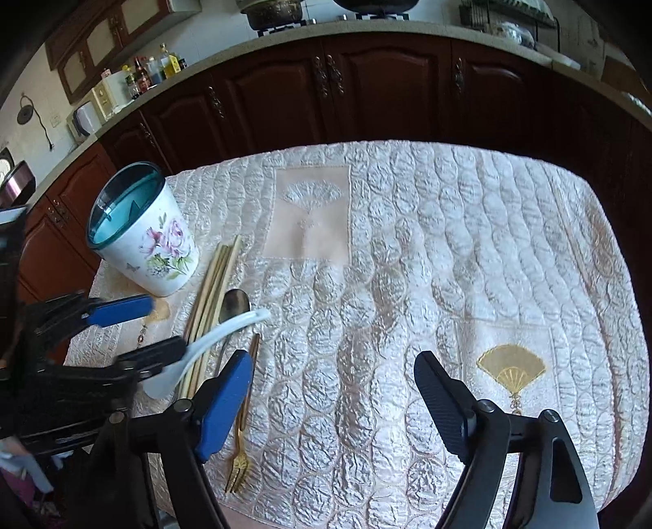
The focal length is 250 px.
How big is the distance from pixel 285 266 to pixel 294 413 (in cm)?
14.1

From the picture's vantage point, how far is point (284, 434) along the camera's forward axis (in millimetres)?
160

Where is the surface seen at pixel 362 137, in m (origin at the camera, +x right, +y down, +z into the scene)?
(0.117, -0.515, 0.744)

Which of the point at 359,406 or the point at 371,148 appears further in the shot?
the point at 371,148

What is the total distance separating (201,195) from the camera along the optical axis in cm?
31.4

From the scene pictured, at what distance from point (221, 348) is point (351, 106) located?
794mm

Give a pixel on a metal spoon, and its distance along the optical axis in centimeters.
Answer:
(236,304), 22.4 centimeters

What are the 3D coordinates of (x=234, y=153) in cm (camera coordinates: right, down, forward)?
(-36.4, -52.1, 82.3)

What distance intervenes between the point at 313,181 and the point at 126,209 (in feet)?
0.79

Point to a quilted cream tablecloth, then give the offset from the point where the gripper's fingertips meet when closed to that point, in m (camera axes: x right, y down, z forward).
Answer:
(448, 252), offset (0.116, -0.071, 0.095)

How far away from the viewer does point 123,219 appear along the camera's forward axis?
0.728 feet

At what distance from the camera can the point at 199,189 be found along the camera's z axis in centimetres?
31.4

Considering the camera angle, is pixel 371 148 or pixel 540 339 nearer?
pixel 540 339

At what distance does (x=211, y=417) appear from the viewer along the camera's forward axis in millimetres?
65

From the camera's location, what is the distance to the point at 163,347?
0.12 metres

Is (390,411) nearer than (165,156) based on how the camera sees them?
Yes

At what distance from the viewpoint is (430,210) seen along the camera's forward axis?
24.7 cm

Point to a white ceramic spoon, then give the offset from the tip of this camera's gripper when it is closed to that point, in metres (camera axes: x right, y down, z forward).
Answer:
(219, 333), offset (-0.101, 0.005, 0.083)

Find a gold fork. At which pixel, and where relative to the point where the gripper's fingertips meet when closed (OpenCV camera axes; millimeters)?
(242,431), offset (-68, 75, 34)

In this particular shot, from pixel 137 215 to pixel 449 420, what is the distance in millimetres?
269

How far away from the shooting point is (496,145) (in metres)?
0.64
